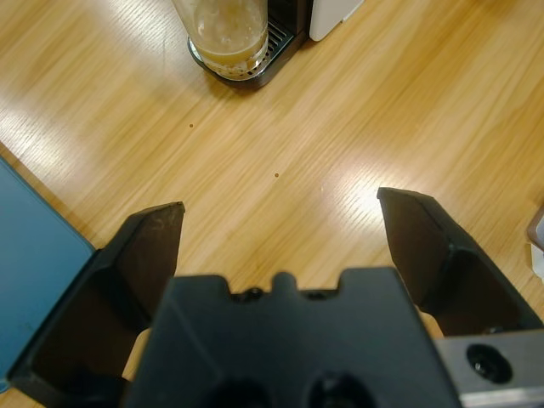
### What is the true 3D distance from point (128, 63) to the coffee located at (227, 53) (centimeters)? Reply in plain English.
distance from point (128, 63) to the coffee located at (227, 53) is roughly 12.8 cm

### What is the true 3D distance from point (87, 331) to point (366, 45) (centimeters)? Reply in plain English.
distance from point (87, 331) to point (366, 45) is roughly 31.8 cm

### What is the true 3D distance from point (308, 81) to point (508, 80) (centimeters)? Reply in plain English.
distance from point (308, 81) to point (508, 80) is roughly 20.8 cm

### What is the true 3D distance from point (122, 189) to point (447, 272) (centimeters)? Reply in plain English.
distance from point (122, 189) to point (447, 272) is roughly 26.4 cm

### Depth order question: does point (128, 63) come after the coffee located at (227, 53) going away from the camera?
yes

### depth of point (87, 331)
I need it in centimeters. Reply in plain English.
Relative to the camera, point (87, 331) sits at a depth of 6.6 cm.

